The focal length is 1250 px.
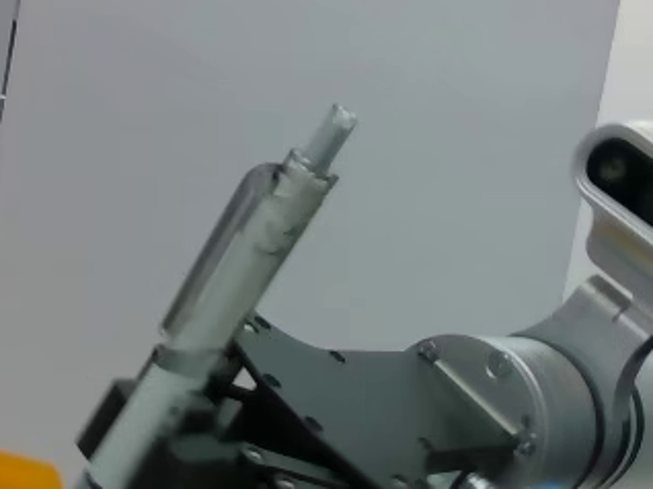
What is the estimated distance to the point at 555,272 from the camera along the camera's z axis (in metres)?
0.82

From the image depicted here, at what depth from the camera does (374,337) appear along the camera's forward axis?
2.743 ft

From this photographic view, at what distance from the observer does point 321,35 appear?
2.785 feet

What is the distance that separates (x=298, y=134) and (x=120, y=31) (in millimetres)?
144

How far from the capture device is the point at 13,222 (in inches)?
34.36

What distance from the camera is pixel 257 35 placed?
33.63 inches

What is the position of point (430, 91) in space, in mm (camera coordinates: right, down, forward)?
(67, -99, 839)

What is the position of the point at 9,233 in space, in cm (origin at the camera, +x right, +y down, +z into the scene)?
(-22.4, -0.9, 87.3)

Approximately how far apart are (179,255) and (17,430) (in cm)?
17.2

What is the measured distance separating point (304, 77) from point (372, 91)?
0.05 metres

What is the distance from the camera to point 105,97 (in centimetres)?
86.6

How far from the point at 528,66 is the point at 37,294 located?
1.195 feet

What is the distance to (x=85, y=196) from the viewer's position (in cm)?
86.7

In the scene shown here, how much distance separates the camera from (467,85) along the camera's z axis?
32.94 inches
